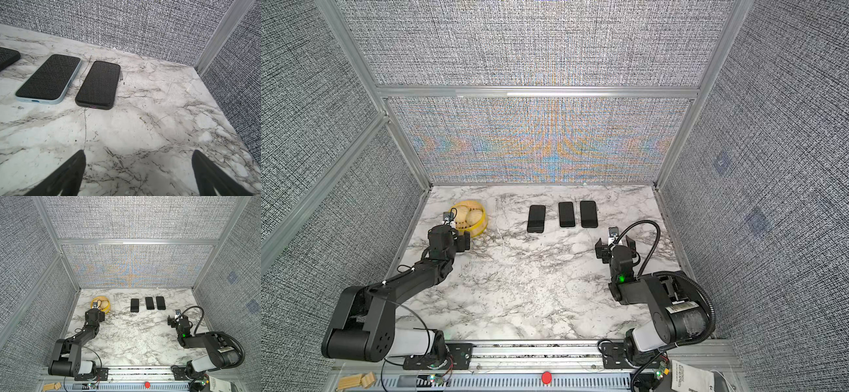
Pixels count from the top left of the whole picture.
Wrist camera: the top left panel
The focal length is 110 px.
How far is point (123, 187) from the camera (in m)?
0.147
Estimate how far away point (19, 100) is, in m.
0.196
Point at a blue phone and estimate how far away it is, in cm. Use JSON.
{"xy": [49, 78], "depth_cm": 23.4}
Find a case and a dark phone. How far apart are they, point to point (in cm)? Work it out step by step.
Case: at (104, 107), depth ≈ 22.1 cm
Dark phone: at (98, 85), depth ≈ 25.4 cm
Offset across the image ≈ 5.1 cm
Depth offset = 25.4 − 22.1 = 3.3 cm
Total distance = √(offset across the image² + depth offset²) = √(5.1² + 3.3²) = 6.1 cm
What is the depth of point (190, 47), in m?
0.448
